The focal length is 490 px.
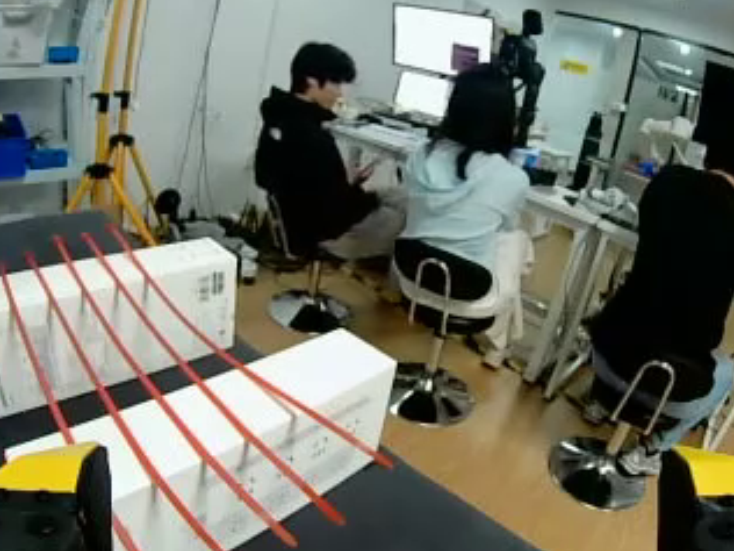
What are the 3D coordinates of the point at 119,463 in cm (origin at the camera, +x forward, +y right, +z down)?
(23.1, -13.6, 10.5)

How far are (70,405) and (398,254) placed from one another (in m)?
1.173

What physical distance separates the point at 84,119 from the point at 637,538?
2.872 m

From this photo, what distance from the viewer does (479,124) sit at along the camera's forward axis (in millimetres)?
1284

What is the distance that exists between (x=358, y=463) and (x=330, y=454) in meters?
0.052

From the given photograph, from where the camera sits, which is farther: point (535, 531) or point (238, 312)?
point (238, 312)

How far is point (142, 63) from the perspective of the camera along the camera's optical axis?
2.209 meters

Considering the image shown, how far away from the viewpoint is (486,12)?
423.1 cm

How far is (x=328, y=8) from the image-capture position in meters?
2.935

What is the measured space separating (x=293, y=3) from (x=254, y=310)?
6.369 feet

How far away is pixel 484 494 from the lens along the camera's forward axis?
140.1cm

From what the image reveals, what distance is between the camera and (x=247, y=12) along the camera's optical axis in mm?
2527

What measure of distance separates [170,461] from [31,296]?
0.220 m

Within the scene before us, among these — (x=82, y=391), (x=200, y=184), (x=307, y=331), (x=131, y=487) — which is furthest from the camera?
(x=200, y=184)

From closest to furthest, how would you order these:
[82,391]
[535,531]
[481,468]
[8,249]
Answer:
1. [82,391]
2. [8,249]
3. [535,531]
4. [481,468]

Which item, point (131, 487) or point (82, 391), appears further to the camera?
point (82, 391)

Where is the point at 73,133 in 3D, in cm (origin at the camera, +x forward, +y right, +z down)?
(198.5, -142.5, -65.5)

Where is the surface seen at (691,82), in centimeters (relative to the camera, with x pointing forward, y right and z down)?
(439.6, 371.1, -215.8)

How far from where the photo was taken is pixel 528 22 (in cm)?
300.3

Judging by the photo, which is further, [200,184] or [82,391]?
[200,184]

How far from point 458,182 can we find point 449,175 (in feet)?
0.114

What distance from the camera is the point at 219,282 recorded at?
48.5 centimetres

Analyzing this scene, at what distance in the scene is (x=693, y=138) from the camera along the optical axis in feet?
5.382
